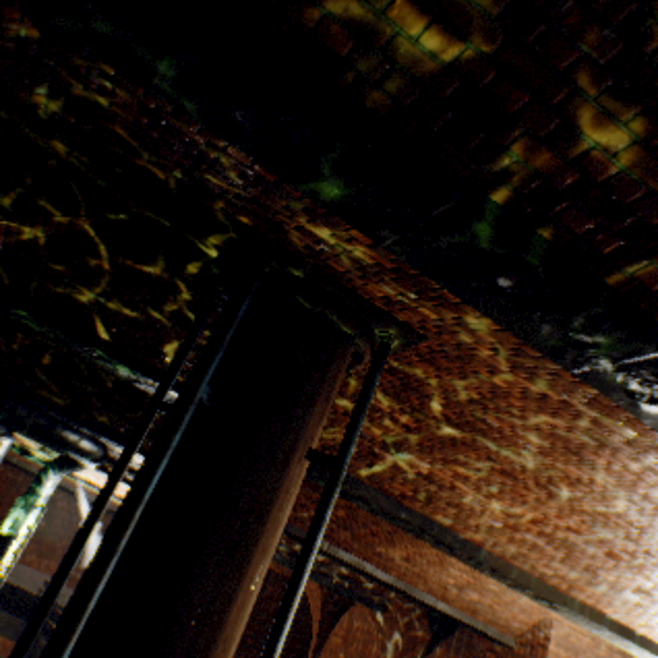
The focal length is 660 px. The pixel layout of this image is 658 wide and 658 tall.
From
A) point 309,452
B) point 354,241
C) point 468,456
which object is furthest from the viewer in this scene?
point 468,456

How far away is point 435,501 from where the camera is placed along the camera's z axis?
7804 millimetres

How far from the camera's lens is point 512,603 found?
12.8m

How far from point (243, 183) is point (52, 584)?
2871 millimetres

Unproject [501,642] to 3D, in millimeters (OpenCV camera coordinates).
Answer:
(3556, 6282, 14513)

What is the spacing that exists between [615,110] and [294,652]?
75.2 feet

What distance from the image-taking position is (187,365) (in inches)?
269

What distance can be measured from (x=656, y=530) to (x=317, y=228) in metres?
4.94

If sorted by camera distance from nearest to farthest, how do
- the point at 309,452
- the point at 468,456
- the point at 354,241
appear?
the point at 354,241
the point at 309,452
the point at 468,456

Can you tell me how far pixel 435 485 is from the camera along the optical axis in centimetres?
748

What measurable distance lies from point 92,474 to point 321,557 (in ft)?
24.8

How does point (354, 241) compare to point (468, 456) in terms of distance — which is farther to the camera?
point (468, 456)

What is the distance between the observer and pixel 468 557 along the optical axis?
8541 mm

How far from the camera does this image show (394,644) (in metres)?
18.6

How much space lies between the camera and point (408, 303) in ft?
14.0

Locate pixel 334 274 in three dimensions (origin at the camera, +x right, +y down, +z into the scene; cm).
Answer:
(4, -39, 442)

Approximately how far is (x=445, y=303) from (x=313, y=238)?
0.88 m

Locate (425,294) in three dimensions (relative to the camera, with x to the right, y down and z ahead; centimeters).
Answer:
(58, -23, 395)

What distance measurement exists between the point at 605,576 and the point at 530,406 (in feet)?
13.8

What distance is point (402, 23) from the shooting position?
2235mm

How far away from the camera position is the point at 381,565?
43.1ft
